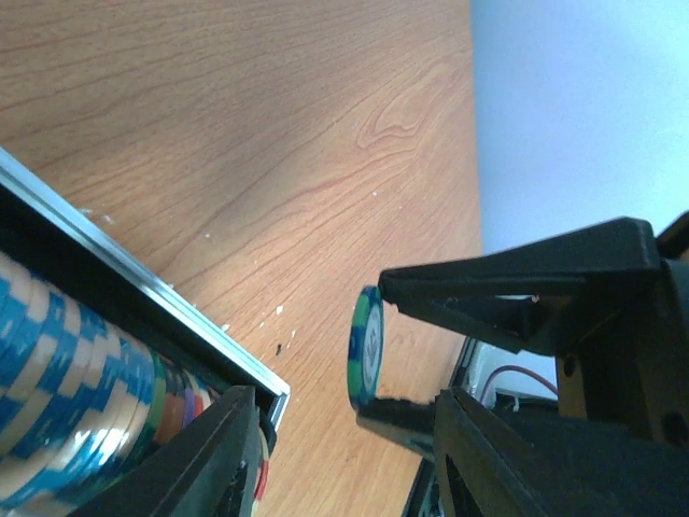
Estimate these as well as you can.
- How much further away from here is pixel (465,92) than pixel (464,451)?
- Seen from the camera, pixel (465,92) lies further off than pixel (464,451) by about 0.390 meters.
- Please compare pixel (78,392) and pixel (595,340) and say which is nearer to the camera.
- Between pixel (78,392) and pixel (595,340), the lens is nearest to pixel (78,392).
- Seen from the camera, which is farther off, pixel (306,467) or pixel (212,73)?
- When pixel (306,467) and pixel (212,73) are compared by camera distance, the farther is pixel (306,467).
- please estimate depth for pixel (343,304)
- From the lens, pixel (343,304) is about 0.248 meters away.
